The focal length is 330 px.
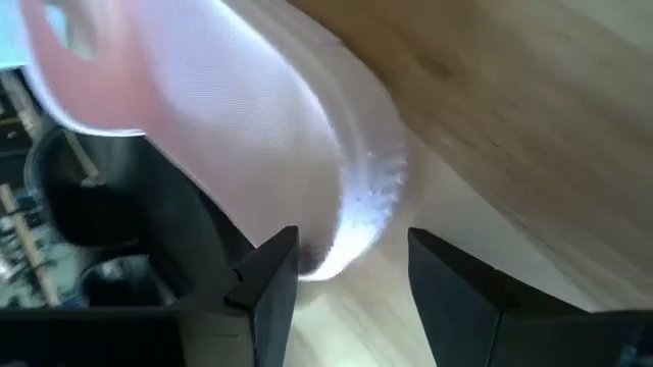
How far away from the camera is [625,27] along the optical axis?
63mm

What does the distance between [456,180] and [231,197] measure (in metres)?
0.092

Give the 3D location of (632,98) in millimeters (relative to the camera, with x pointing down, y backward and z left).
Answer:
(-17, -65, -60)

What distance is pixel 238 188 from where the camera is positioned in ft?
0.459

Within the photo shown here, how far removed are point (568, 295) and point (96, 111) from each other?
19.7cm

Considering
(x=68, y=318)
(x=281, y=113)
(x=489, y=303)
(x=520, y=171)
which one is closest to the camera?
(x=68, y=318)

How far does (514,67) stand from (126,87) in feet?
0.544

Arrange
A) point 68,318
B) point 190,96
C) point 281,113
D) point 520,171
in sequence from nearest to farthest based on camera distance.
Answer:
point 68,318, point 520,171, point 281,113, point 190,96

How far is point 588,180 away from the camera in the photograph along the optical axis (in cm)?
7.4

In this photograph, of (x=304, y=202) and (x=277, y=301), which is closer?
(x=277, y=301)

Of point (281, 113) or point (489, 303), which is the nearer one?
point (489, 303)

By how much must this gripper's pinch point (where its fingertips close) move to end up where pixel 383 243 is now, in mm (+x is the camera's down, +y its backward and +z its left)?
(1, -10, -9)

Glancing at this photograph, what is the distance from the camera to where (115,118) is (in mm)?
160

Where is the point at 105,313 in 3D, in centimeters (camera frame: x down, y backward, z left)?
(1.3, -3.3, 2.3)

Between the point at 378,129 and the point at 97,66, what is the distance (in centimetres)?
14.5

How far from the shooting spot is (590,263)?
0.255ft

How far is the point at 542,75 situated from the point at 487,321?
0.180ft

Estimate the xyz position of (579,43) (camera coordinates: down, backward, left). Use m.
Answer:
(-0.030, -0.068, -0.052)

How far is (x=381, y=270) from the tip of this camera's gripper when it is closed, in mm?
21

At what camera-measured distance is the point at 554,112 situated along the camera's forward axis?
0.243 ft

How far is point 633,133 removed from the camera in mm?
66

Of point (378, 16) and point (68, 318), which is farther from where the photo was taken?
point (378, 16)

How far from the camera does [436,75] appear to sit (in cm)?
9.0

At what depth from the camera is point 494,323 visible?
0.200 ft

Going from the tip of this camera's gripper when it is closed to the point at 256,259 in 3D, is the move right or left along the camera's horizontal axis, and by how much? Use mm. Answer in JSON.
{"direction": "left", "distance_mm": 27}

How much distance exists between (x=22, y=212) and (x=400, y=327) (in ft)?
12.551

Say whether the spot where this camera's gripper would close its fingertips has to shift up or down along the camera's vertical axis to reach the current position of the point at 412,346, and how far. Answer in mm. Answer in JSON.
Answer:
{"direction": "down", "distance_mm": 41}
